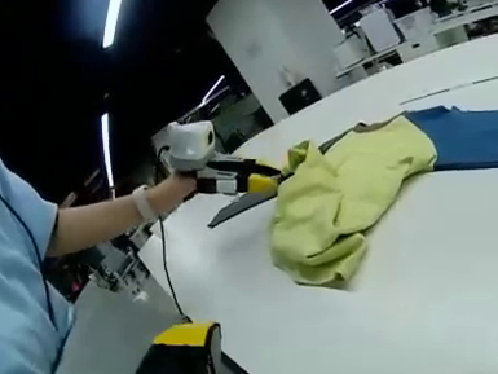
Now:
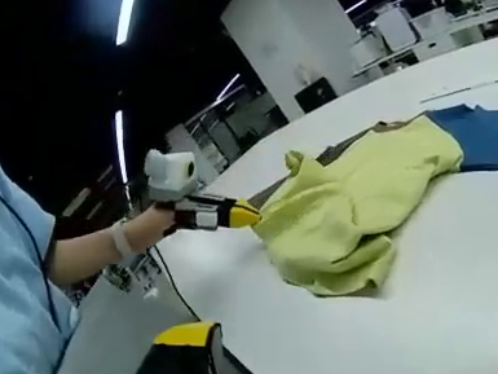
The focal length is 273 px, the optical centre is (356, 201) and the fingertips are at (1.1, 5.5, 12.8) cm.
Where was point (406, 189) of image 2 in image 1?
[382, 188]
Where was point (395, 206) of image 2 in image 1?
[370, 205]
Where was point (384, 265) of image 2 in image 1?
[355, 261]
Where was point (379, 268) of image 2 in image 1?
[349, 263]
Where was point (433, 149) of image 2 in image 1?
[408, 150]
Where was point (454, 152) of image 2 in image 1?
[428, 152]
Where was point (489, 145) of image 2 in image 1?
[463, 145]
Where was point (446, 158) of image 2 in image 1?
[420, 158]
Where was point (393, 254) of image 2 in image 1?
[364, 251]
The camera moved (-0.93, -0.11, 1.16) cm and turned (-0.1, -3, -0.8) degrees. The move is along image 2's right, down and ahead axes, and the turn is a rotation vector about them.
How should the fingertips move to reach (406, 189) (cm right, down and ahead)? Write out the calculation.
Match in image 1: (382, 188)
Lens distortion: too large to triangulate
Depth by eye ≈ 27.7 cm
Right of the camera = (x - centre x) · depth / focal length = (406 - 356) · 27.7 / 273 = 5.1 cm
Down from the camera = (y - centre y) · depth / focal length = (189 - 201) · 27.7 / 273 = -1.2 cm
From the fingertips = (right, down, depth) - fingertips = (5.1, -1.2, 27.7) - (1.1, 5.5, 12.8) = (4.0, -6.7, 14.9) cm
Between the fingers? no
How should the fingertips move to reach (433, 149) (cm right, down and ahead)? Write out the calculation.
Match in image 1: (408, 150)
Lens distortion: small
Without the rotation = (408, 150) rotated by (0.1, 3, 0.8) degrees = (424, 150)
Shift in x = 424 - 433 = -9 px, too small to triangulate
Depth by eye ≈ 33.3 cm
Right of the camera ≈ 9.8 cm
Down from the camera ≈ -6.7 cm
From the fingertips = (right, down, depth) - fingertips = (9.8, -6.7, 33.3) - (1.1, 5.5, 12.8) = (8.7, -12.2, 20.5) cm
Between the fingers? no
